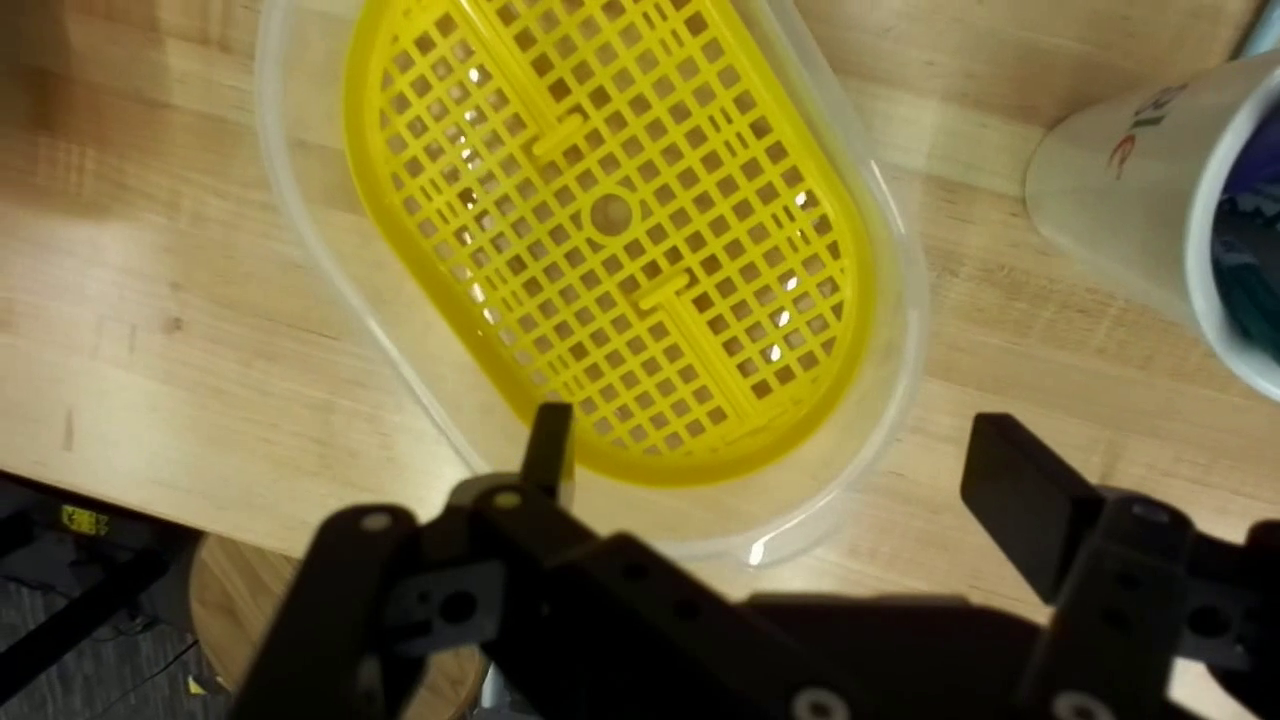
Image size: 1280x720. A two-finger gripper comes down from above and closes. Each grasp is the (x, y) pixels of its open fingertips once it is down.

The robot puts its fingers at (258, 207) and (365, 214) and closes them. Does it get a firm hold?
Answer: Yes

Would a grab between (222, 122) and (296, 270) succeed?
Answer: No

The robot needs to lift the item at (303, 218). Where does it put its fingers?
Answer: [[267, 191], [340, 166]]

